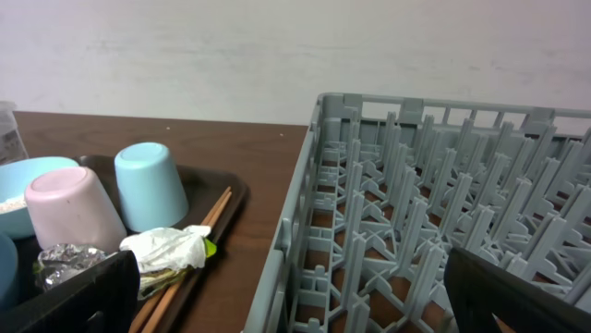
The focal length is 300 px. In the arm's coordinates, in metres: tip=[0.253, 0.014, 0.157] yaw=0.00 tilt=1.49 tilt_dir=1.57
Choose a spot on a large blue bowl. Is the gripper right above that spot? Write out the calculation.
Large blue bowl: at (21, 171)
Where the gripper would land: below the picture
Gap right in the picture ≈ -0.326 m
Gap up in the picture ≈ 0.236 m
Picture right, in the arm's axes = (cos(yaw), sin(yaw)) = (cos(0.00), sin(0.00)) = (1.000, 0.000)
Picture up, in the arm's axes = (-sin(yaw), cos(yaw)) = (0.000, 1.000)
Move = gap right · picture right + gap up · picture up = -0.326 · (1.000, 0.000) + 0.236 · (0.000, 1.000) = (-0.326, 0.236) m
Target = tip + move = (0.253, 0.014) + (-0.326, 0.236) = (-0.073, 0.250) m
Distance to move = √((-0.326)² + 0.236²) = 0.402 m
Lined up (within 0.02 m)? 0.402 ≥ 0.02, so no
